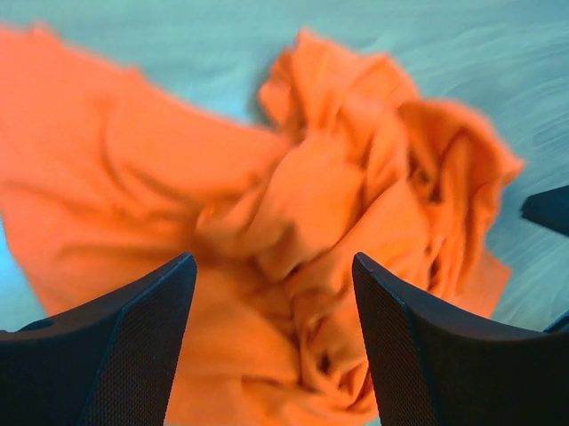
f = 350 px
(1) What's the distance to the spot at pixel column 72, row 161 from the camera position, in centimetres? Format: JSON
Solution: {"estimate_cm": 17.8}
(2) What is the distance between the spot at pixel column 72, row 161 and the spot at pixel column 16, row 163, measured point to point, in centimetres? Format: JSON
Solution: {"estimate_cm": 2.7}
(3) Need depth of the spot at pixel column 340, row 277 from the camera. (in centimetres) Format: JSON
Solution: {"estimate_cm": 18.5}
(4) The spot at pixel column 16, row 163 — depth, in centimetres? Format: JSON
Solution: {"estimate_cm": 17.5}
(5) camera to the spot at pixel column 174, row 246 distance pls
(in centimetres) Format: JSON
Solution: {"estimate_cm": 20.0}
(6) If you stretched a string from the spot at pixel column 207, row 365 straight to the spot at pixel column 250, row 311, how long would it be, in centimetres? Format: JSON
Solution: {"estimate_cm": 3.8}
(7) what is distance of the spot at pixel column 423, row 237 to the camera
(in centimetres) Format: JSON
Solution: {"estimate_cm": 21.3}
